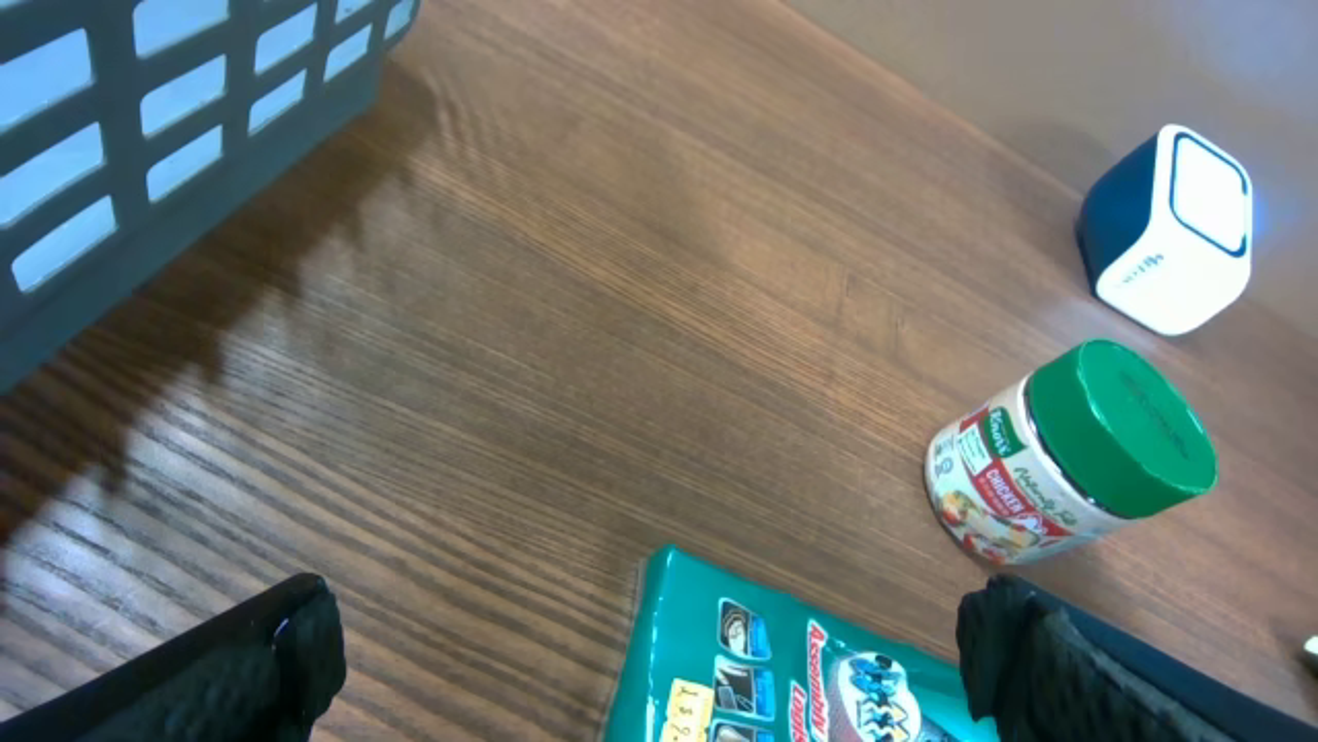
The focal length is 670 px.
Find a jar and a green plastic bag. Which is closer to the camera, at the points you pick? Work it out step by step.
Jar: at (1082, 452), depth: about 23.7 cm
Green plastic bag: at (748, 670), depth: about 19.8 cm
Comparison: 19.8 < 23.7
Closer to the camera: green plastic bag
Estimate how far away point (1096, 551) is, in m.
0.326
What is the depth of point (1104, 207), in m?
0.498
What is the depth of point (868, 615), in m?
0.251
